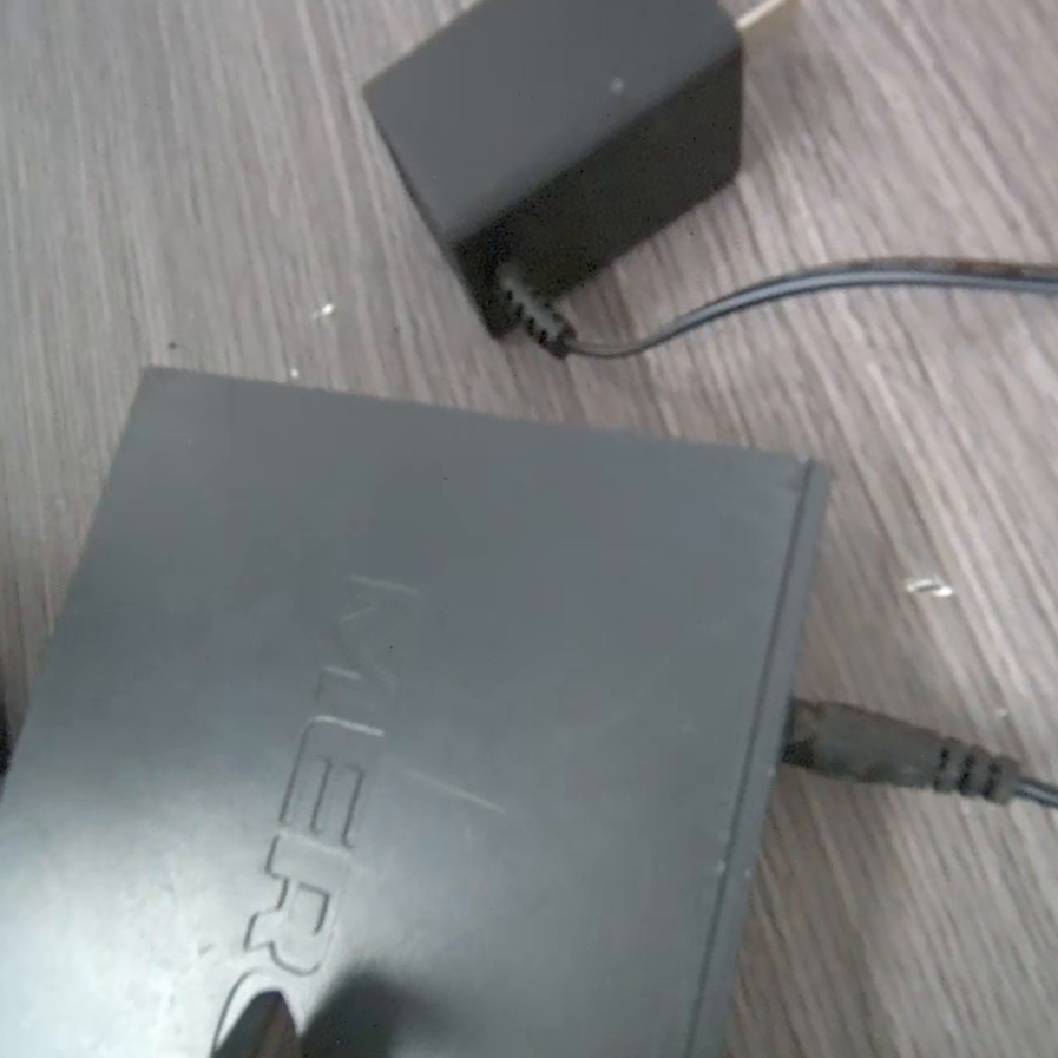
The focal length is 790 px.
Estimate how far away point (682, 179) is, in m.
0.124
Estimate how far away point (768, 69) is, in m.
0.135
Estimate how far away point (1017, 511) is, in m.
0.111
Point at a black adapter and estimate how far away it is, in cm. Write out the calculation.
Pixel: (559, 118)
Endpoints: (420, 211), (723, 9)
Size in the image = √((723 - 420)² + (211 - 9)²) = 364 px
Real size ≈ 4.9 cm
Distance = focal length · real size / size in the image = 790 · 4.9 / 364 = 10.6 cm
